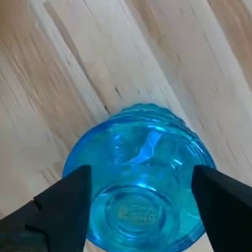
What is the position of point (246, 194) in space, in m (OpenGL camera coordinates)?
(0.034, -0.019, -0.077)

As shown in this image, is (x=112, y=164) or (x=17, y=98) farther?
(x=17, y=98)

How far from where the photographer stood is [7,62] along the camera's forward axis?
0.179 metres

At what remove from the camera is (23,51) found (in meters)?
0.176

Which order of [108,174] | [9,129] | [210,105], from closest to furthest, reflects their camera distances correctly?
[108,174], [210,105], [9,129]

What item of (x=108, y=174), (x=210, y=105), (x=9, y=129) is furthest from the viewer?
(x=9, y=129)

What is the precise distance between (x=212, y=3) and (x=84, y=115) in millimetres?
104

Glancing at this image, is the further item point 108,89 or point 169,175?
point 108,89

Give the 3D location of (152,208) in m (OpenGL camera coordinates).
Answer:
(0.011, -0.033, -0.110)

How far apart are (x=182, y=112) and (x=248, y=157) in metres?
0.054

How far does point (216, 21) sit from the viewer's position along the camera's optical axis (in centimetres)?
15.8

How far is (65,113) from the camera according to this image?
0.185 metres

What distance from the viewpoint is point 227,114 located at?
0.570 feet

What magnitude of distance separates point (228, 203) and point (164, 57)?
0.108 m

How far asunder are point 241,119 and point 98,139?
0.104m

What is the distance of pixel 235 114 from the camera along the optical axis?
0.173 metres

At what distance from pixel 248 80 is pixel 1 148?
0.577ft

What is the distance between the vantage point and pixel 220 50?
0.534ft

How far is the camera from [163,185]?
110 millimetres

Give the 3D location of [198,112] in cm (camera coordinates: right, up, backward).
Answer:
(4.7, 0.9, -17.5)

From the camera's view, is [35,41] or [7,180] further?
[7,180]

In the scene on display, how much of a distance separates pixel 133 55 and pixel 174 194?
94mm

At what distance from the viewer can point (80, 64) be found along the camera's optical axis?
0.573 feet
